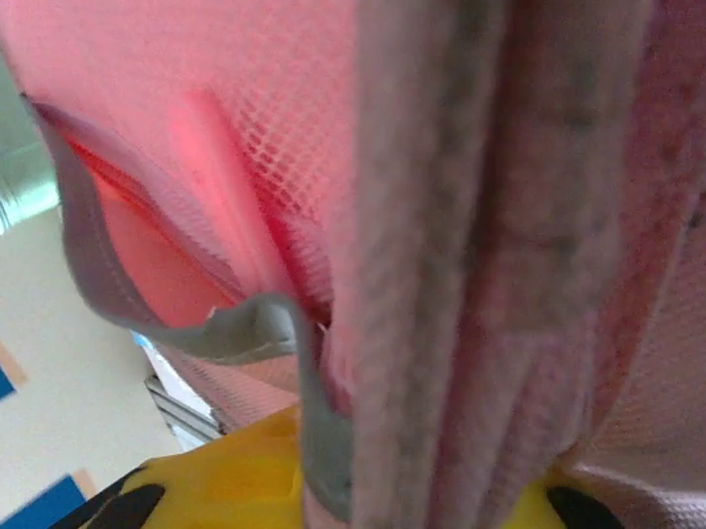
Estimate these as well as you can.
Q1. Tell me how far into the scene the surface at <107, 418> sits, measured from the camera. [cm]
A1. Roughly 65.3 centimeters from the viewpoint.

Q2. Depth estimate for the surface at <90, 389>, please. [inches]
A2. About 25.0 inches from the camera.

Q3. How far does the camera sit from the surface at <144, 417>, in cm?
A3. 68.8 centimeters from the camera.

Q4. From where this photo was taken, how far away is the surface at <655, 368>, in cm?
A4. Its depth is about 7.1 centimeters.

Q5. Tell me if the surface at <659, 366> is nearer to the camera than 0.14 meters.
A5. Yes.

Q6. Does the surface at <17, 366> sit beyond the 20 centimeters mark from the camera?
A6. Yes.

